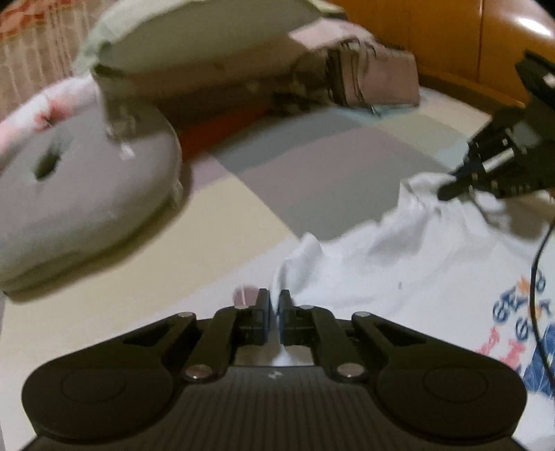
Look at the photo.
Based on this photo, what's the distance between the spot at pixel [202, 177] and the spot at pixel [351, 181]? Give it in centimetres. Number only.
17.3
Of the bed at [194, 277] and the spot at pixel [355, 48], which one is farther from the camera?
spot at pixel [355, 48]
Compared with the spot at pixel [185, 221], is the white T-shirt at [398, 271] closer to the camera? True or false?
True.
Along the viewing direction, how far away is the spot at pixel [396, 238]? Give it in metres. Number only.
0.174
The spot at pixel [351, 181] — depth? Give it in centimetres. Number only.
26.2
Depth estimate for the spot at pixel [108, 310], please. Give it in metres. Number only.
0.171
